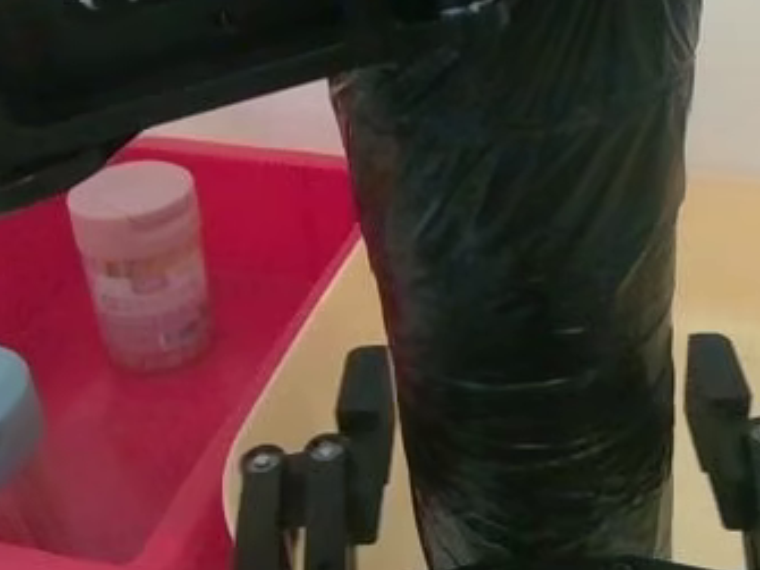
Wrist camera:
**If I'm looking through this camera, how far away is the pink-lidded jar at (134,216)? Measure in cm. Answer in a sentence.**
The z-distance from the camera to the pink-lidded jar at (134,216) is 35.1 centimeters.

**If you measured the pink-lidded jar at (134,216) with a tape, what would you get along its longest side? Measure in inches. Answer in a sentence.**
The length of the pink-lidded jar at (134,216) is about 3.5 inches.

